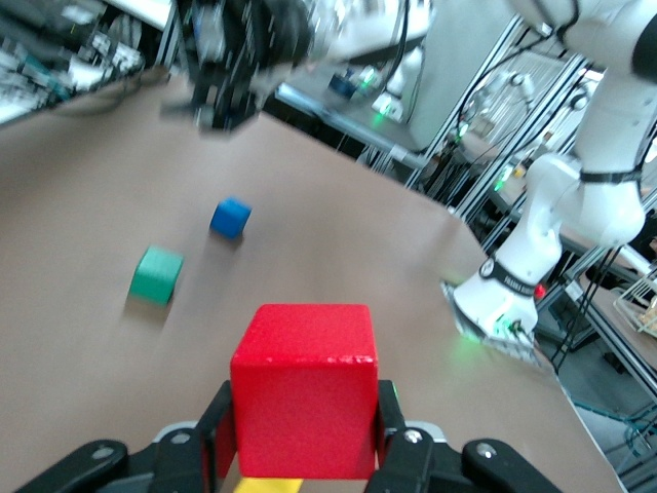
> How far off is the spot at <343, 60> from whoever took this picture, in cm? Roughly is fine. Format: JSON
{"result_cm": 43}
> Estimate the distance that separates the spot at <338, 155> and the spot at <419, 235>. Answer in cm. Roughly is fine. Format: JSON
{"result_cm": 47}
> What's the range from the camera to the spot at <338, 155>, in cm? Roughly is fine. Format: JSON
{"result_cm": 148}
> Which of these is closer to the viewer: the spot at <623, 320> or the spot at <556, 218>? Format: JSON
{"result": "spot at <556, 218>"}
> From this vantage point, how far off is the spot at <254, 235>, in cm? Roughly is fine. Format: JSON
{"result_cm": 79}
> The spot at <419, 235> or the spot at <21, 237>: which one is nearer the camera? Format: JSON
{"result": "spot at <21, 237>"}
